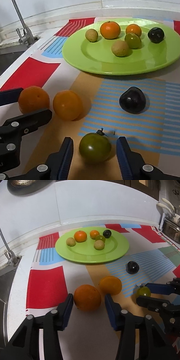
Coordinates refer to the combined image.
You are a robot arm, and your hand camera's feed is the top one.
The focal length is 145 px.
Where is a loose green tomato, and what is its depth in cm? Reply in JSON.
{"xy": [95, 147], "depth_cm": 11.1}
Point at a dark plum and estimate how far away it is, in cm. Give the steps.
Position in the image: (133, 100)
Edge pixels: (125, 91), (142, 111)
Span in pixels = sqrt((142 - 125)**2 + (111 - 91)**2) = 26 px
Actual span ~ 2.7 cm
Distance from the camera = focal length * actual span / span in pixels = 145 * 2.7 / 26 = 15.1 cm
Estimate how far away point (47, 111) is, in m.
0.14
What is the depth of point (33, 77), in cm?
23.3
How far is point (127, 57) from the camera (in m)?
0.21
